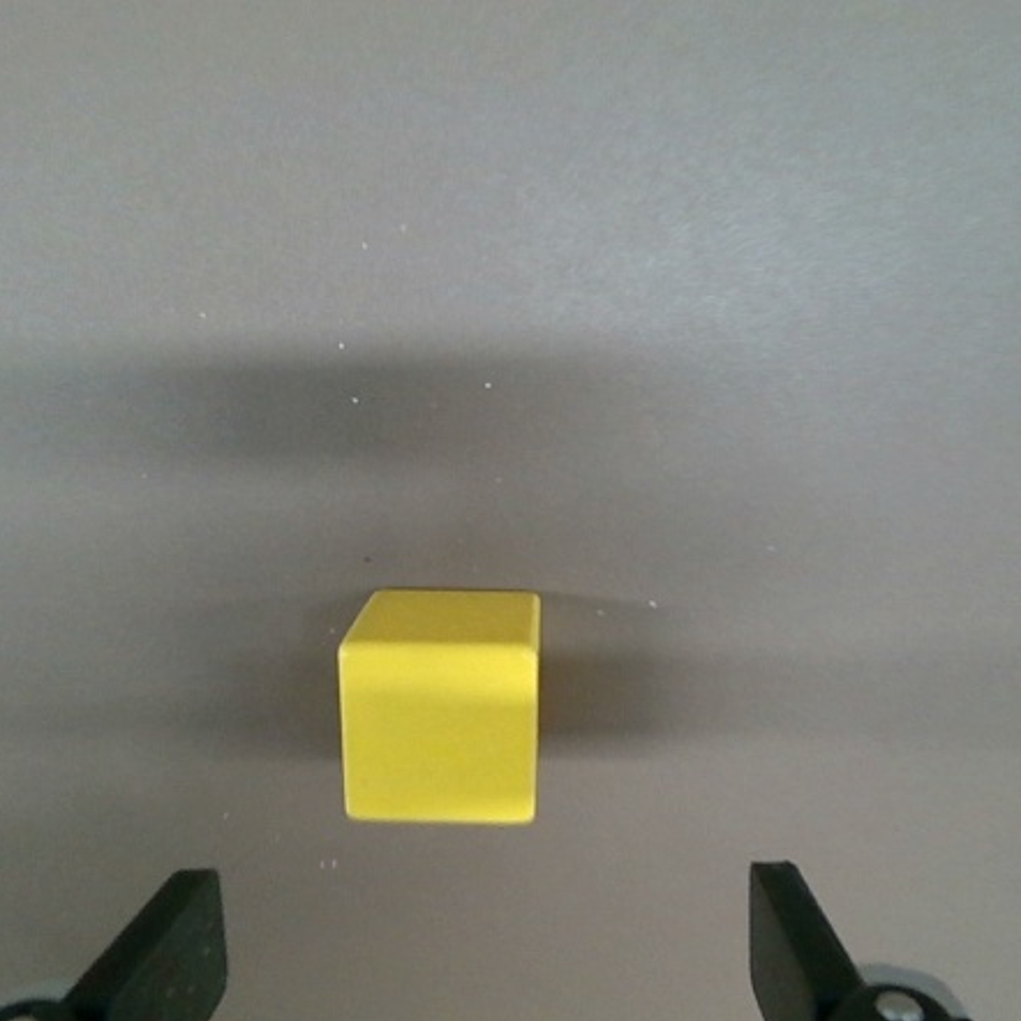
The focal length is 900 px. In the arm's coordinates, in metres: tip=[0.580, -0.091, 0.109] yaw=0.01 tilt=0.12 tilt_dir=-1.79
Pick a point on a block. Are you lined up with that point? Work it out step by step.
Block: at (440, 664)
Spot straight below the gripper: (507, 736)
Gap right in the image ≈ -0.017 m
Gap up in the image ≈ 0.019 m
Image right, in the arm's axes = (cos(yaw), sin(yaw)) = (cos(0.01), sin(0.01)) = (1.000, 0.010)
Image up, in the arm's axes = (-sin(yaw), cos(yaw)) = (-0.010, 1.000)
Move = gap right × image right + gap up × image up = -0.017 × (1.000, 0.010) + 0.019 × (-0.010, 1.000) = (-0.017, 0.019) m
Target = tip + move = (0.580, -0.091) + (-0.017, 0.019) = (0.563, -0.072) m
Length of the move = √((-0.017)² + 0.019²) = 0.025 m
Lined up (within 0.02 m)? 0.025 ≥ 0.02, so no
